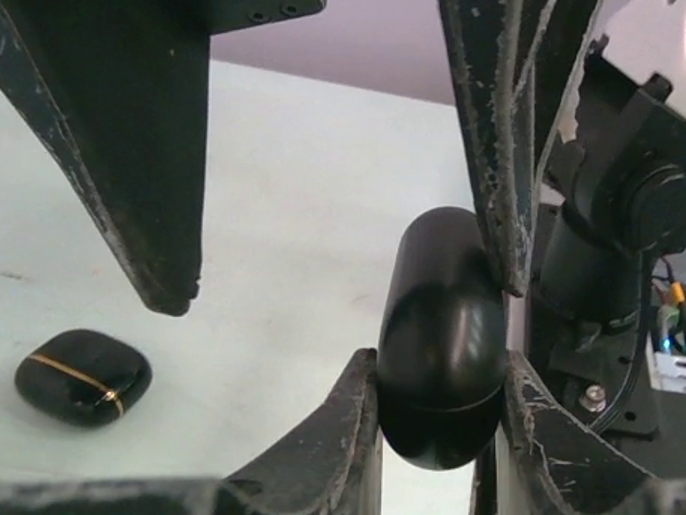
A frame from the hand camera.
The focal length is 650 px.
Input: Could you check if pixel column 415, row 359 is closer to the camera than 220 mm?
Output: Yes.
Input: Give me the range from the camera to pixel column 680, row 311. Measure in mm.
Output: About 381 mm.
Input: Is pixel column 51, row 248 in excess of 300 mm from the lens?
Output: Yes.
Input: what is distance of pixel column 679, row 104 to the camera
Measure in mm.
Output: About 265 mm.
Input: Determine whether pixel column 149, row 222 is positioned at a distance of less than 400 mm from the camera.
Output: Yes.
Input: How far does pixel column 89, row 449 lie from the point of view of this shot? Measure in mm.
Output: About 308 mm.
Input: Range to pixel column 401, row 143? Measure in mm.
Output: About 544 mm.
